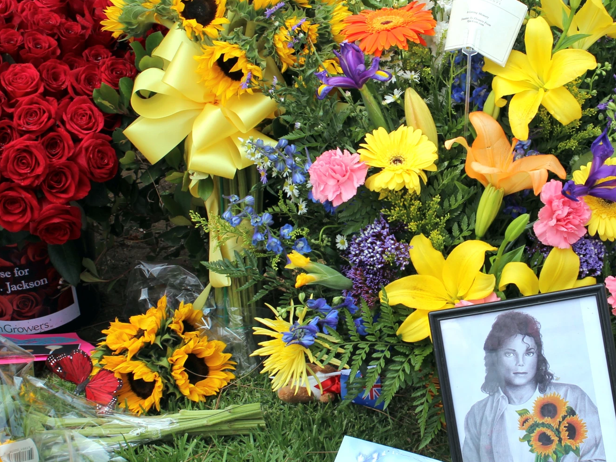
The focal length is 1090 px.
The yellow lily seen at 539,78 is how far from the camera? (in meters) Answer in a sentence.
The camera is separated from the yellow lily seen at 539,78 by 1.405 meters.
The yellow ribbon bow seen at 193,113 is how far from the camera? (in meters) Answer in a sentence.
The camera is separated from the yellow ribbon bow seen at 193,113 by 1.570 meters.
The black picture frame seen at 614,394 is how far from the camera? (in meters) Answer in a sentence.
The camera is separated from the black picture frame seen at 614,394 by 1.347 meters.
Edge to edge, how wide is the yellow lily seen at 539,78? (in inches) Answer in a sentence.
The width of the yellow lily seen at 539,78 is 5.7 inches.
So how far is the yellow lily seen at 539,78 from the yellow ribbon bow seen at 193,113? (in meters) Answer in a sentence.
Measured in 3D, the distance from the yellow lily seen at 539,78 to the yellow ribbon bow seen at 193,113 is 0.504 meters.
